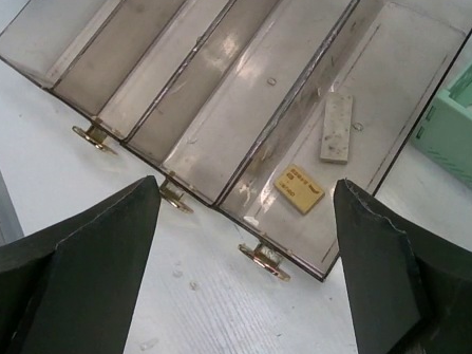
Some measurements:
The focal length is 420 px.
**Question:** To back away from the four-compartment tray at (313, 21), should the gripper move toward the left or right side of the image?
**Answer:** Left.

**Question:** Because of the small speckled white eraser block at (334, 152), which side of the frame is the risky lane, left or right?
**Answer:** Right.

